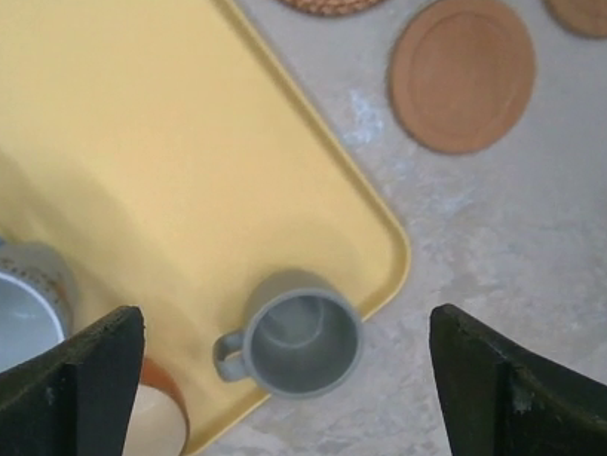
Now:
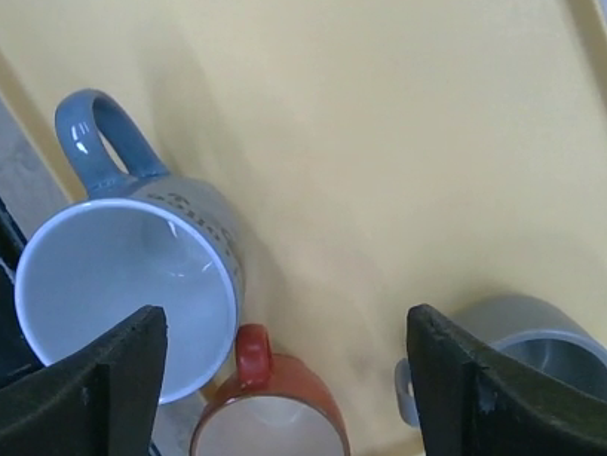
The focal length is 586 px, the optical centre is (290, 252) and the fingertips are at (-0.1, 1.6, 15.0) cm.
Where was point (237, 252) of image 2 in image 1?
[59, 288]
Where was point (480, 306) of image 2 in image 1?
[264, 283]
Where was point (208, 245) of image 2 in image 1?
[31, 289]
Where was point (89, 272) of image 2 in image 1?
out of view
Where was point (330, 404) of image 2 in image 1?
[169, 383]
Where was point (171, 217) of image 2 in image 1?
[1, 275]
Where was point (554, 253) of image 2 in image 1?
[307, 234]
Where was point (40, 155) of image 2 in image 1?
out of view
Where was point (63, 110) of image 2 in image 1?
out of view
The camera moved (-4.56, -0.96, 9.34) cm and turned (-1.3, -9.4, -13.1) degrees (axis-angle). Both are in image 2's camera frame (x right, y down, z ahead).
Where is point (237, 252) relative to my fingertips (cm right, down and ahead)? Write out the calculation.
Match in image 1: (59, 288)
Lens distortion: small
Corrected for the turn = (59, 288) rotated by (1.3, 9.4, 13.1) degrees = (163, 233)
Disparity in x = 163 - 237 = -74 px
Pixels from centre = 163 - 290 = -127 px
Depth = (focal length * move right - pixels from centre * move ahead) / disparity = (586 * (-4.56) - (-127) * 9.34) / (-74) = (-2672.16 - (-1186.18)) / (-74) = -1485.98 / (-74) = 20.1 cm
Right of the camera = (x - centre x) * depth / focal length = (237 - 290) * 20.1 / 586 = -1.8 cm
Down from the camera = (y - centre y) * depth / focal length = (252 - 252) * 20.1 / 586 = 0.0 cm
From the fingertips = (right, down, depth) - fingertips = (-1.8, 0.0, 20.1) - (-0.1, 1.6, 15.0) = (-1.7, -1.6, 5.1) cm
Between the fingers? no
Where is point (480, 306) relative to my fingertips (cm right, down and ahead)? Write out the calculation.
Match in image 1: (264, 283)
Lens distortion: small
Corrected for the turn = (264, 283) rotated by (1.3, 9.4, 13.1) degrees = (355, 274)
Disparity in x = 355 - 480 = -125 px
Pixels from centre = 355 - 290 = 65 px
Depth = (focal length * move right - pixels from centre * move ahead) / disparity = (586 * (-4.56) - 65 * 9.34) / (-125) = (-2672.16 - 607.1) / (-125) = -3279.26 / (-125) = 26.2 cm
Right of the camera = (x - centre x) * depth / focal length = (480 - 290) * 26.2 / 586 = 8.5 cm
Down from the camera = (y - centre y) * depth / focal length = (306 - 252) * 26.2 / 586 = 2.4 cm
From the fingertips = (right, down, depth) - fingertips = (8.5, 2.4, 26.2) - (-0.1, 1.6, 15.0) = (8.6, 0.8, 11.2) cm
Between the fingers? no
